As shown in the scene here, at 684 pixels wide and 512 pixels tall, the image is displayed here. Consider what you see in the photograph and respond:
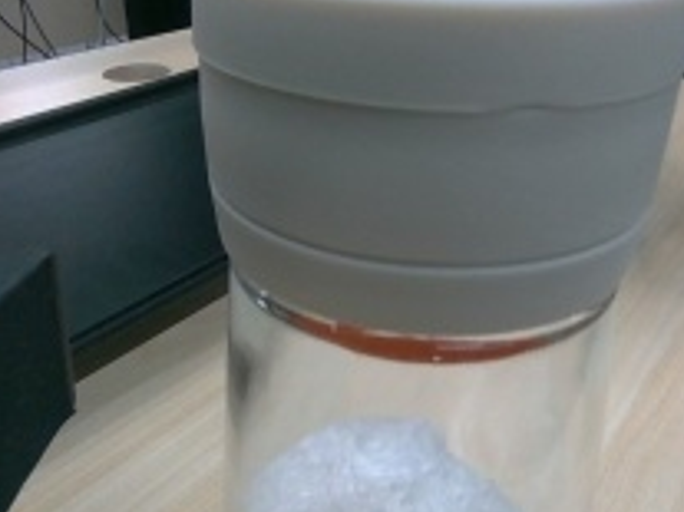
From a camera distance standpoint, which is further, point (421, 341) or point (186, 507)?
point (186, 507)

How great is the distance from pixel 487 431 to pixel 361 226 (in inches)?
1.24

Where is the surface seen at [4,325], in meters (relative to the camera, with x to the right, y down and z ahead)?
(-0.036, 0.007, 0.077)

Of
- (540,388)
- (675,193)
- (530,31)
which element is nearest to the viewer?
(530,31)

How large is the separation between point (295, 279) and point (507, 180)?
2.5 centimetres

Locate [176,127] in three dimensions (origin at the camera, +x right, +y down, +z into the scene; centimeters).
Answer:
(-9.5, -7.4, 41.0)

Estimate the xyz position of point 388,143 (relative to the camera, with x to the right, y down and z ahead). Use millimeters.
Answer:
(4, -11, 67)

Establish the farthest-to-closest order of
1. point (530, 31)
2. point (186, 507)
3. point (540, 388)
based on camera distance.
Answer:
point (186, 507)
point (540, 388)
point (530, 31)

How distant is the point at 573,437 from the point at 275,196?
51 mm

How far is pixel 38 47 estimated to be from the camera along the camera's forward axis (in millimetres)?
1716

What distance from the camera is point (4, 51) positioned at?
1662 mm

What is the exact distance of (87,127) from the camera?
0.410m

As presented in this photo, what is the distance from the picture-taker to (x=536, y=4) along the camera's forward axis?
0.062m

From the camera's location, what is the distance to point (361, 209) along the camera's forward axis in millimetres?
71

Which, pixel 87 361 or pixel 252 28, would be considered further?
pixel 87 361

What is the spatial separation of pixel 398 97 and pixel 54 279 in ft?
0.162

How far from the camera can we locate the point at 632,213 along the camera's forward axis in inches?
3.14

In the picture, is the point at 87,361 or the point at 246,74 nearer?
the point at 246,74

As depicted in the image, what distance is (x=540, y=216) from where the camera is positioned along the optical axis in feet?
0.236

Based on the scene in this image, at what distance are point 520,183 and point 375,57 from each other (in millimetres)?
19

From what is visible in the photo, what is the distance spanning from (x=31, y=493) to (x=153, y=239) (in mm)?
128

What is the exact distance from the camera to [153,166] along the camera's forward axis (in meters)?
0.361

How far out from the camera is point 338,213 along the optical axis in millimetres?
73
